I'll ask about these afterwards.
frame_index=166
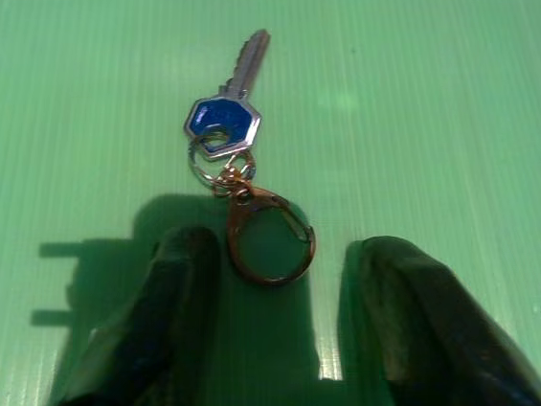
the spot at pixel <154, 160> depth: 114 millimetres
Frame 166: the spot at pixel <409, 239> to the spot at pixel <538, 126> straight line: 62 millimetres
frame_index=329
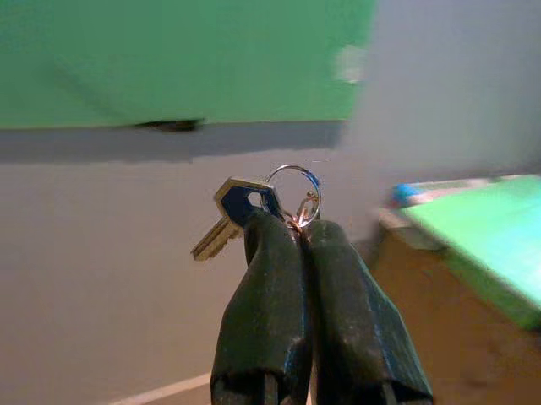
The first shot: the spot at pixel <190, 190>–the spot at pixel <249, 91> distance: 36 millimetres
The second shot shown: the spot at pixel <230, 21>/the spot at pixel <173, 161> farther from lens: the spot at pixel <173, 161>
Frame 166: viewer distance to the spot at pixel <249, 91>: 121 millimetres
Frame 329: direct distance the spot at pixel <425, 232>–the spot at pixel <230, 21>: 410 millimetres
